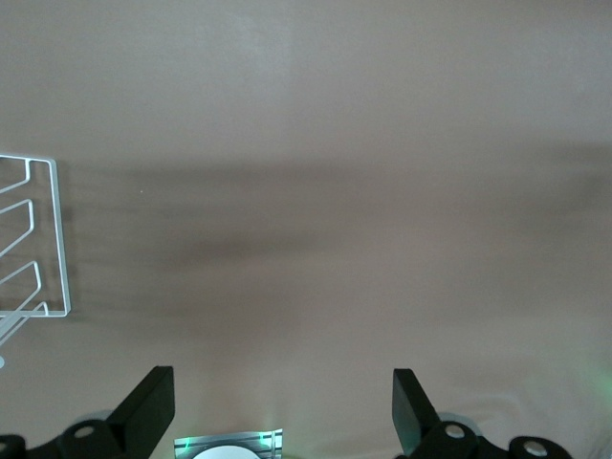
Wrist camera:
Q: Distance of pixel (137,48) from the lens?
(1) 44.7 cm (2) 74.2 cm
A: 1
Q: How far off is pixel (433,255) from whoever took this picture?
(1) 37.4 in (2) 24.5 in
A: 2
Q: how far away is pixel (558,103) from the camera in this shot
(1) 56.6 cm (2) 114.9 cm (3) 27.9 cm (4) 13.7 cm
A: 1
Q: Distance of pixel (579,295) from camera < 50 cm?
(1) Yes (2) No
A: 2
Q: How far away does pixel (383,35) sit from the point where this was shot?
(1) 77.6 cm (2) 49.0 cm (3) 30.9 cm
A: 2
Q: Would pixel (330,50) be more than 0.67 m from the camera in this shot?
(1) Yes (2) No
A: 2
